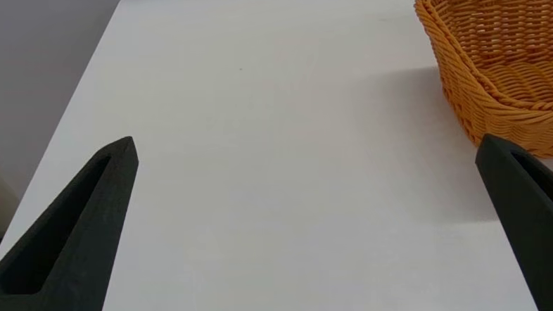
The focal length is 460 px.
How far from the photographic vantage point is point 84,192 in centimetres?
9.8

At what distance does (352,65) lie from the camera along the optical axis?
0.508 m

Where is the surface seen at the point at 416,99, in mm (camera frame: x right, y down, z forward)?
(141, -56, 457)

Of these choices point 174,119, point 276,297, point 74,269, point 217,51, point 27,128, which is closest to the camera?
point 74,269

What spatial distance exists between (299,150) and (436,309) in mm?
181

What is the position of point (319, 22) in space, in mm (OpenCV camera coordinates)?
(54, -169, 581)

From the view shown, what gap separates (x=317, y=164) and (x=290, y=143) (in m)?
0.038

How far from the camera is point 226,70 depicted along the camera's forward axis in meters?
0.518

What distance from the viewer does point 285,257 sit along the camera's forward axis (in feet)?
1.096

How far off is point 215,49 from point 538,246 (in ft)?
1.637

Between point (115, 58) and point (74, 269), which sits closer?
point (74, 269)

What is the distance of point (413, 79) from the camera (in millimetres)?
480

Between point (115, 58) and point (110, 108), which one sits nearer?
point (110, 108)

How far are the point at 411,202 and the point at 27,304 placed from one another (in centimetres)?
32.8

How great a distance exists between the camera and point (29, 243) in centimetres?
8.3

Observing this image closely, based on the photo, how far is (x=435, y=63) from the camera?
49.9 centimetres

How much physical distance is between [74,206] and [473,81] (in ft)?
1.045

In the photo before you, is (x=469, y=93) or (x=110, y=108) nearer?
(x=469, y=93)

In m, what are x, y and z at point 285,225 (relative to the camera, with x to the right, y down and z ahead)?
(0.007, 0.055, 0.356)

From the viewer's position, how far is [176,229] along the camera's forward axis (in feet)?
1.181

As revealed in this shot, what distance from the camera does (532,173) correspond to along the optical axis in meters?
0.103

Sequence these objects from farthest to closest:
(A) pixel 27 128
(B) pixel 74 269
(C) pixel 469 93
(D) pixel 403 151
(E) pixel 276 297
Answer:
(A) pixel 27 128 → (D) pixel 403 151 → (C) pixel 469 93 → (E) pixel 276 297 → (B) pixel 74 269

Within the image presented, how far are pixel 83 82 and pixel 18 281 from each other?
48.8cm
